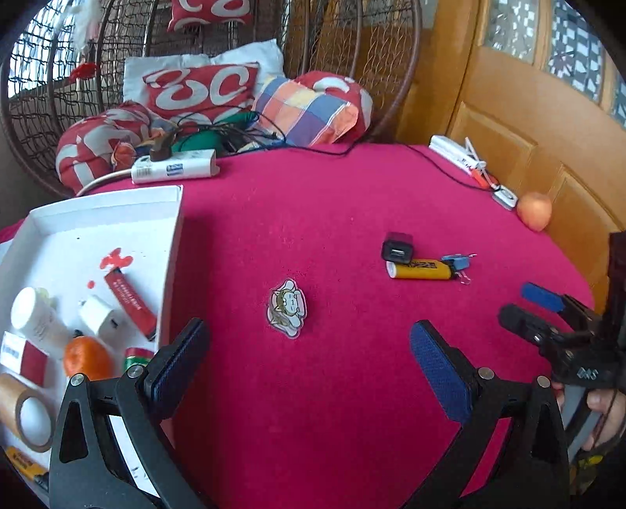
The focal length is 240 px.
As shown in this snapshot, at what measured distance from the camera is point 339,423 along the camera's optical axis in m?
0.128

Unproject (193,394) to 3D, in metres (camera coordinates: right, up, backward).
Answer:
(-0.077, -0.091, -0.126)

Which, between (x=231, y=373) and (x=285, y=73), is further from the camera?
(x=285, y=73)

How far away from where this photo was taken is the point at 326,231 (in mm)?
253

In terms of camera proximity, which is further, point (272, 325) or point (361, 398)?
point (272, 325)

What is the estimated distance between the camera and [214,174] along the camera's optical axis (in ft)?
0.989

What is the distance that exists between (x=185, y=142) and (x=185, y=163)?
6.97 inches

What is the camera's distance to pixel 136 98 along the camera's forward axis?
45.9cm

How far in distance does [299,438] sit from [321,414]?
22mm

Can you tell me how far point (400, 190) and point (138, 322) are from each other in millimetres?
364

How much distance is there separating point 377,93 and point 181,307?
62.7 centimetres

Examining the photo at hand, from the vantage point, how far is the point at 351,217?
0.902 feet

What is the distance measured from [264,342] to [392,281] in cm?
12.8

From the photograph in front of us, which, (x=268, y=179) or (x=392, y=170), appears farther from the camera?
(x=392, y=170)

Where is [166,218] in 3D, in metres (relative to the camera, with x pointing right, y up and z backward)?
(-0.157, 0.042, -0.230)

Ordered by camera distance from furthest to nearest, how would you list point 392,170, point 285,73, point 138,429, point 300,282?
point 285,73 > point 392,170 > point 300,282 > point 138,429

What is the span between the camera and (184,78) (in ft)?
1.654

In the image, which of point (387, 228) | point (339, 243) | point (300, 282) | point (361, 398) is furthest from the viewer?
point (387, 228)

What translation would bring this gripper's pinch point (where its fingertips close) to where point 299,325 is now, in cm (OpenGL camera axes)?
(-0.7, -1.3, -3.1)

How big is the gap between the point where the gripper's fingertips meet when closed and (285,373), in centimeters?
5.0

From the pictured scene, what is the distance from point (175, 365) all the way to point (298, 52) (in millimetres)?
941

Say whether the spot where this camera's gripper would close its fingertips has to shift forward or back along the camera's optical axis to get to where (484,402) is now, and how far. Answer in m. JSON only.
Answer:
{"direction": "back", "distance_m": 0.082}

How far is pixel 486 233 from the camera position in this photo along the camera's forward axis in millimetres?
301

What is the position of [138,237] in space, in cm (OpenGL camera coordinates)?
(-17.9, 1.9, -20.6)

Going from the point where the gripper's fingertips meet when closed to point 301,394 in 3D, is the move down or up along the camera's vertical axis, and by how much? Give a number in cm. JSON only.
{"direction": "down", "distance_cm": 5.6}

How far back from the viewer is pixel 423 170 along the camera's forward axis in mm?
411

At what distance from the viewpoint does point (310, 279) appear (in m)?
0.207
